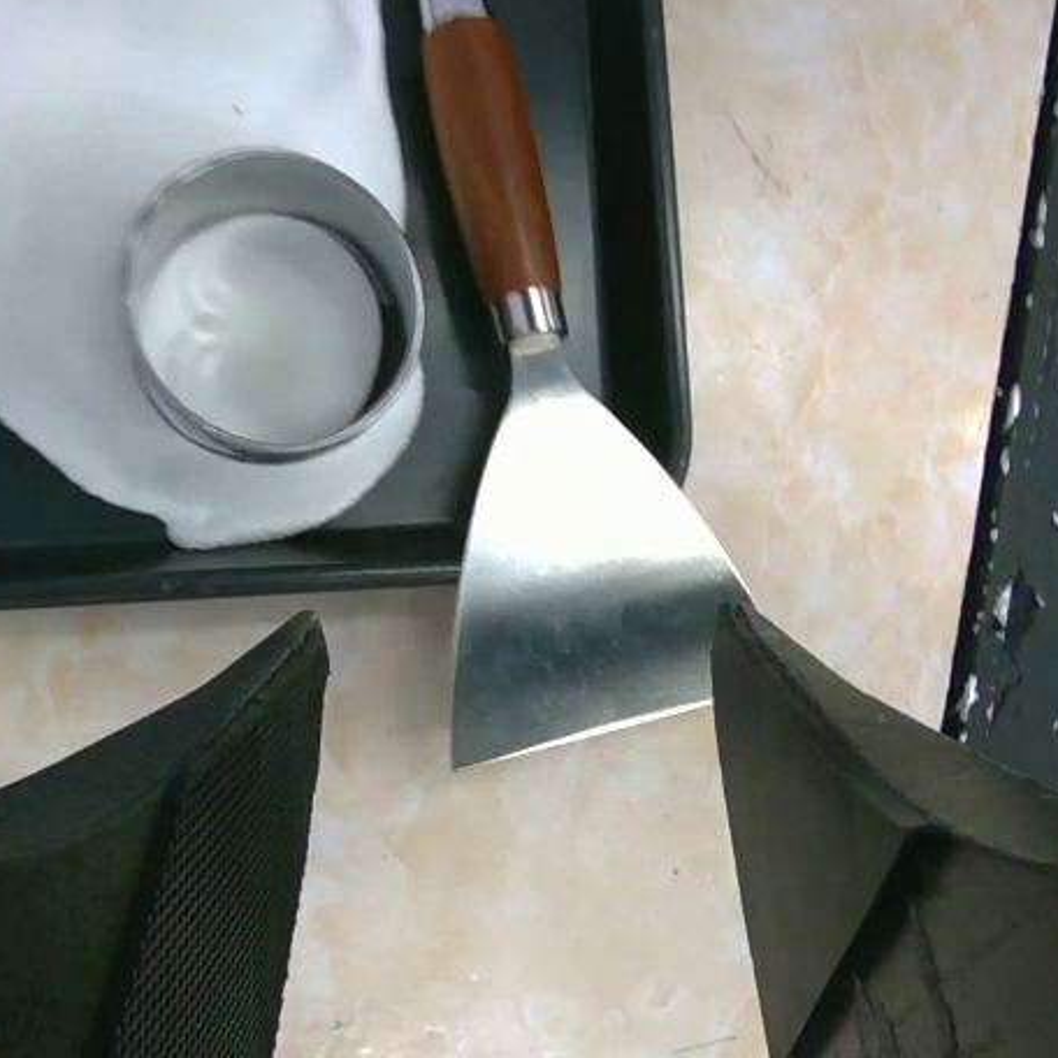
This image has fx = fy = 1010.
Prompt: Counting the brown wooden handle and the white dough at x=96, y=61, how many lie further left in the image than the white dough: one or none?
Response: none

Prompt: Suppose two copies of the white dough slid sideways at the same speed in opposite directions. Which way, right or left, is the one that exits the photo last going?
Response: right

